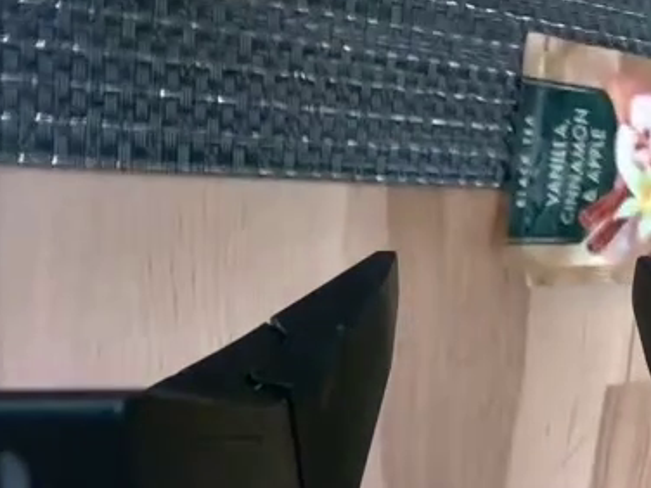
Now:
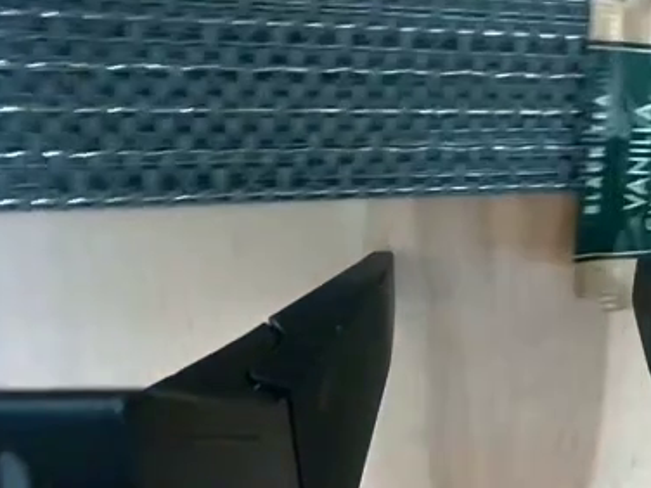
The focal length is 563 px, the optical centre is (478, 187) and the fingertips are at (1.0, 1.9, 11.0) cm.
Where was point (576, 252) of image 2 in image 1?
[508, 237]
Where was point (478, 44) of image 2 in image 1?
[443, 71]
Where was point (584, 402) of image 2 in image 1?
[509, 370]
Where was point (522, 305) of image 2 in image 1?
[463, 278]
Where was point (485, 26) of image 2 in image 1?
[448, 59]
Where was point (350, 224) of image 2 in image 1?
[336, 202]
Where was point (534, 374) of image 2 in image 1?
[469, 343]
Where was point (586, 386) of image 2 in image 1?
[511, 356]
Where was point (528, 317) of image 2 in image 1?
[468, 289]
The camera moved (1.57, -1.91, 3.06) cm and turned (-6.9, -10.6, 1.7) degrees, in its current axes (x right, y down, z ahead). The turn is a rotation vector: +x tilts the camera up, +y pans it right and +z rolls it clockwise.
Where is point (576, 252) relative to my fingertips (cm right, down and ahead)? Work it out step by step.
Same point in image 1: (508, 237)
Lens distortion: small
Without the rotation = (508, 237) rotated by (6.9, 10.6, -1.7) degrees = (615, 167)
Parallax in y = 167 - 252 = -85 px
Pixels from centre = 167 - 187 = -20 px
Depth = (focal length * move down - pixels from centre * move ahead) / parallax = (563 * (-1.91) - (-20) * 3.06) / (-85) = (-1075.33 - (-61.2)) / (-85) = -1014.13 / (-85) = 11.9 cm
Right of the camera = (x - centre x) * depth / focal length = (576 - 478) * 11.9 / 563 = 2.1 cm
Down from the camera = (y - centre y) * depth / focal length = (252 - 187) * 11.9 / 563 = 1.4 cm
Offset = (right, down, depth) - fingertips = (2.1, 1.4, 11.9) - (1.0, 1.9, 11.0) = (1.1, -0.5, 0.9) cm
Would the fingertips close on that exact spot? maybe
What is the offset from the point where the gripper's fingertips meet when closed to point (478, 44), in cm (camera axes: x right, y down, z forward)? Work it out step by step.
Same point in image 1: (443, 71)
Lens distortion: small
Without the rotation = (443, 71) rotated by (6.9, 10.6, -1.7) degrees = (544, -3)
Parallax in x = 544 - 478 = 66 px
Pixels from centre = 544 - 478 = 66 px
Depth = (focal length * move right - pixels from centre * move ahead) / parallax = (563 * 1.57 - 66 * 3.06) / 66 = (883.91 - 201.96) / 66 = 681.95 / 66 = 10.3 cm
Right of the camera = (x - centre x) * depth / focal length = (478 - 478) * 10.3 / 563 = 0.0 cm
Down from the camera = (y - centre y) * depth / focal length = (44 - 187) * 10.3 / 563 = -2.6 cm
Offset = (right, down, depth) - fingertips = (0.0, -2.6, 10.3) - (1.0, 1.9, 11.0) = (-1.0, -4.5, -0.7) cm
Would the fingertips close on that exact spot? no
